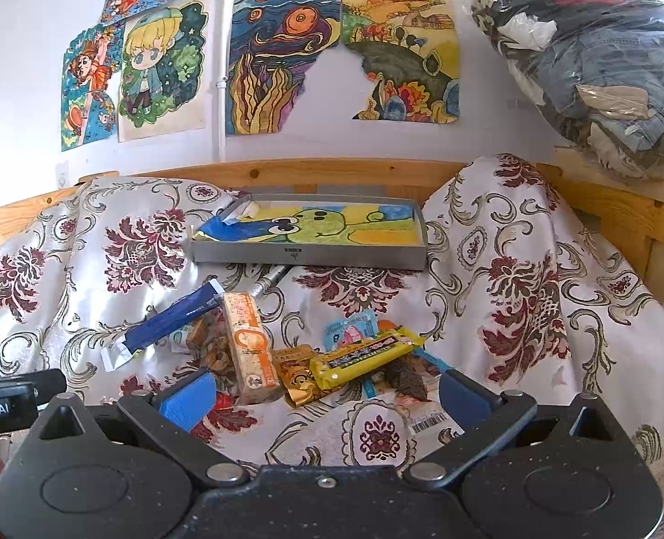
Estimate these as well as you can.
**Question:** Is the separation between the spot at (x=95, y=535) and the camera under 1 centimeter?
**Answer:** No.

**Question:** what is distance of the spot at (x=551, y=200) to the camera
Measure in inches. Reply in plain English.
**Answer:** In camera coordinates, the spot at (x=551, y=200) has a depth of 17.9 inches.

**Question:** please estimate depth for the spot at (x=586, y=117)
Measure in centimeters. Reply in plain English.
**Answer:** Relative to the camera, the spot at (x=586, y=117) sits at a depth of 38.9 centimeters.

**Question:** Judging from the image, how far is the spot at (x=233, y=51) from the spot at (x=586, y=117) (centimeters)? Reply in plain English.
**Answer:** The spot at (x=586, y=117) lies at a distance from the spot at (x=233, y=51) of about 73.2 centimeters.

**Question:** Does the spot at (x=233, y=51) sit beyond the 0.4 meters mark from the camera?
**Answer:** Yes.

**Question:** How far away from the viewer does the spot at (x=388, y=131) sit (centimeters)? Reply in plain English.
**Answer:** Seen from the camera, the spot at (x=388, y=131) lies at a depth of 71.9 centimeters.

